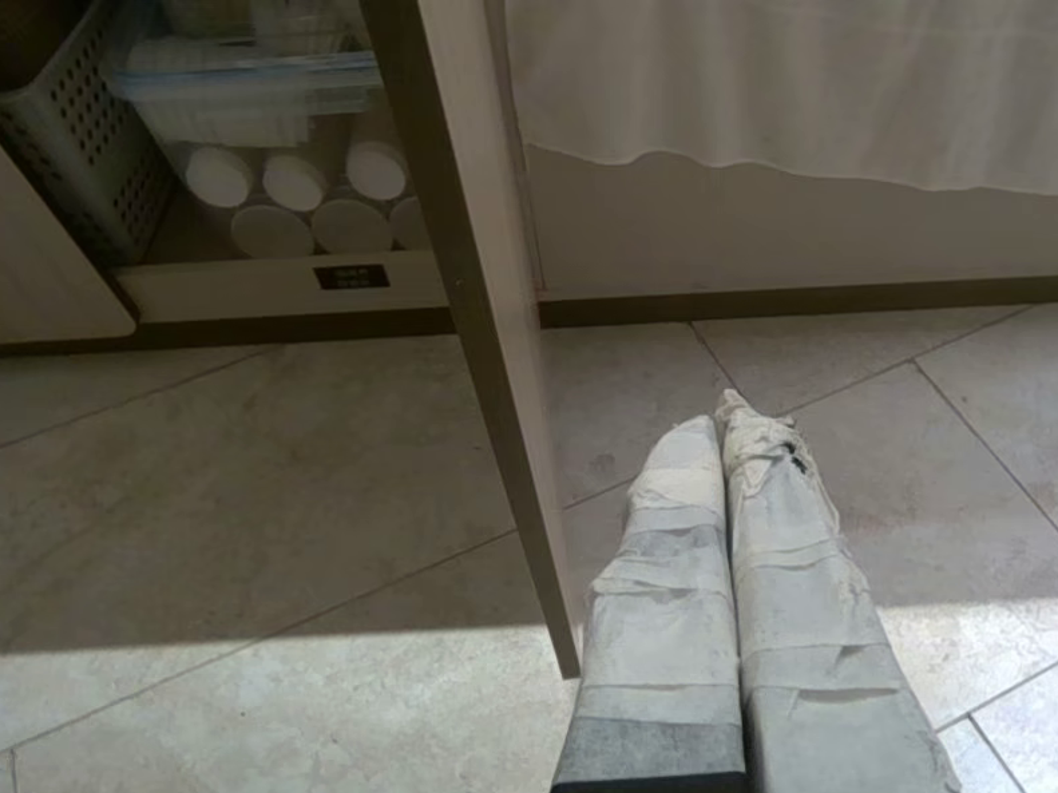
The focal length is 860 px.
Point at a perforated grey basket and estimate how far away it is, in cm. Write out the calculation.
Position in the image: (74, 129)
Endpoints: (51, 57), (161, 212)
Size in the image = √((161 − 51)² + (212 − 57)²) = 190 px
Physical size ≈ 18.4 cm
Distance from the camera = focal length × physical size / size in the image = 860 × 18.4 / 190 = 83.3 cm
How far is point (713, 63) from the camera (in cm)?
67.8
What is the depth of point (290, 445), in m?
0.880
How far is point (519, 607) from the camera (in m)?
0.780
